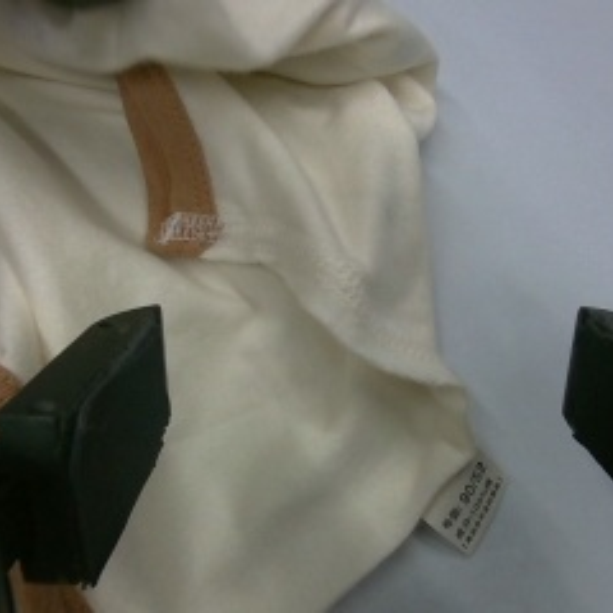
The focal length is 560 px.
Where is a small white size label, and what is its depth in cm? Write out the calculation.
Position in the image: (468, 504)
Edges: (443, 538), (498, 471)
Size in pixels = sqrt((498 - 443)**2 + (538 - 471)**2) = 87 px
Actual size ~ 1.9 cm
Distance from the camera = focal length * actual size / size in pixels = 560 * 1.9 / 87 = 12.2 cm
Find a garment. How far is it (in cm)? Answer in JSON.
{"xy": [343, 317], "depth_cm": 10.3}
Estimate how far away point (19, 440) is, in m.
0.060
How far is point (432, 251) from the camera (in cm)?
14.3
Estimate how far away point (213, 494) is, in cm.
9.7
